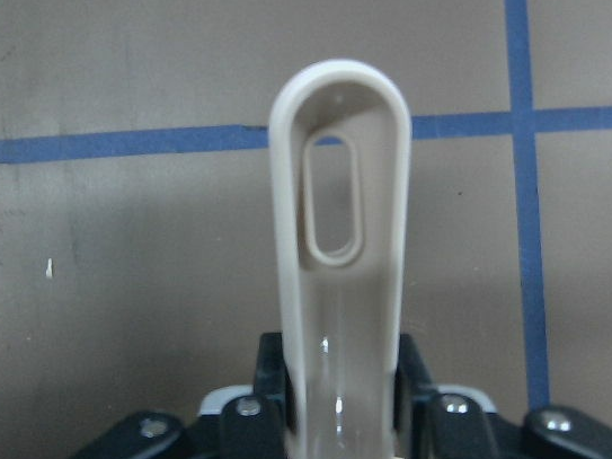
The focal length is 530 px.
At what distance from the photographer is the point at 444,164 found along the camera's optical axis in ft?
0.73

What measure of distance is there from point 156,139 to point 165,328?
77 millimetres

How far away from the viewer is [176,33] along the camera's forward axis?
0.701 ft

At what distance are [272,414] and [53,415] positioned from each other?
14.7 centimetres

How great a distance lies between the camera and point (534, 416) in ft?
0.35

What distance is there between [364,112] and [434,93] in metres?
0.10

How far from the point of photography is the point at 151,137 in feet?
0.70

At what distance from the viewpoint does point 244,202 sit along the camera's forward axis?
8.52 inches

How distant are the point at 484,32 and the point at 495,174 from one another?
0.06 m

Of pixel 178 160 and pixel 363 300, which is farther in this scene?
pixel 178 160

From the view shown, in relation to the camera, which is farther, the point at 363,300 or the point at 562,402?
the point at 562,402

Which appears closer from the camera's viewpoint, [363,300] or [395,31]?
[363,300]

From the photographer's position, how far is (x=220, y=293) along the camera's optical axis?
21.6cm

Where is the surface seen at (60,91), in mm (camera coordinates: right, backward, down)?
(-99, -211, -55)

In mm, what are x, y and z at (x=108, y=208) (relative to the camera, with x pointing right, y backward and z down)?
(-80, -213, -9)

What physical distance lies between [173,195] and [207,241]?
0.02m

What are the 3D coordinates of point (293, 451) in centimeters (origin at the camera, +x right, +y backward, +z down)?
(-0.4, -14.8, 6.3)

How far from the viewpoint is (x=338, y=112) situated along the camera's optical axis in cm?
13.0

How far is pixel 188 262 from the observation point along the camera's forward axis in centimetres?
21.5

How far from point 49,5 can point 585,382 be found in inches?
10.74

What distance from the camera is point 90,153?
21.2cm
